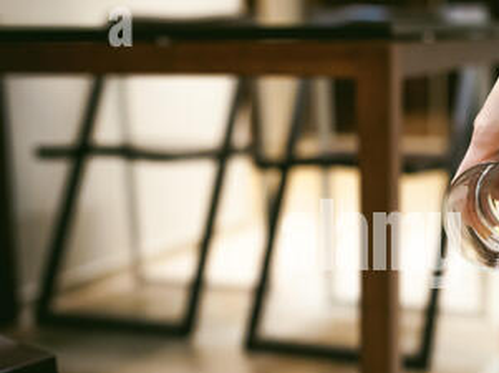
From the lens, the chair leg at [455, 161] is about 262cm away.
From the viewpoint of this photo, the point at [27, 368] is 133cm away.
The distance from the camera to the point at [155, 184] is 361cm.
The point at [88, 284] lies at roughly 327cm from the camera.
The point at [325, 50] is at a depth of 171cm.
